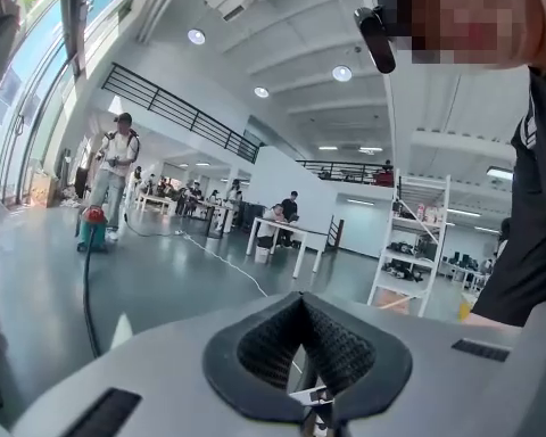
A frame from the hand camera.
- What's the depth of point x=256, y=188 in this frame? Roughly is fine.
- Approximately 22 feet.
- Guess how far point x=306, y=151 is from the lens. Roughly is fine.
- Approximately 33 feet.
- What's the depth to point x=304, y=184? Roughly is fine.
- Approximately 18 feet.
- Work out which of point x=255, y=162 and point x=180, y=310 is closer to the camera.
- Point x=180, y=310.
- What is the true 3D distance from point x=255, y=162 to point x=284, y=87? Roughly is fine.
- Approximately 11 feet.
